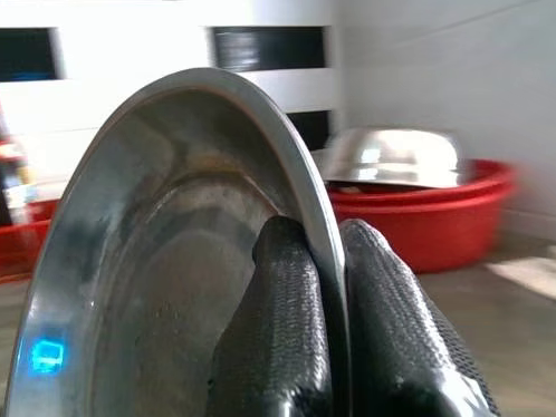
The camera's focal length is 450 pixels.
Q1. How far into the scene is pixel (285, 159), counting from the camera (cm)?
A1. 9.3 cm

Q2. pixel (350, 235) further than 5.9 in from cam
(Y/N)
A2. N

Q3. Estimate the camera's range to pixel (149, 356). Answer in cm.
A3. 17.7 cm

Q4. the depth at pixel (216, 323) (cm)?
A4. 14.9 cm

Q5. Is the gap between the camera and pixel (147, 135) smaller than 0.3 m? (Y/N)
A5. Y

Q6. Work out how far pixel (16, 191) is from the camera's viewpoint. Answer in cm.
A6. 67.0 cm

